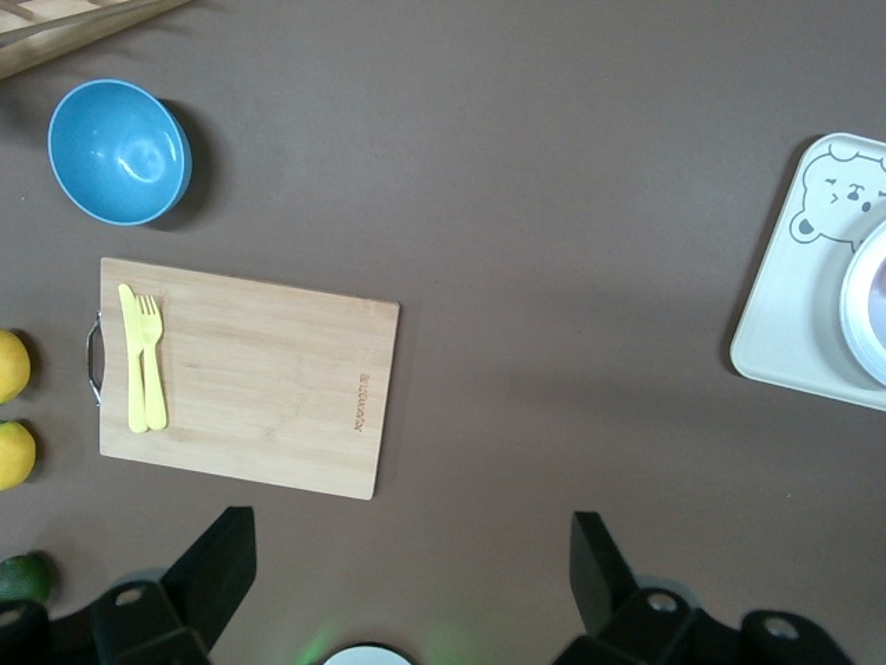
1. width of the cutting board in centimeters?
32.4
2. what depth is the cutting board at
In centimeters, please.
60.6
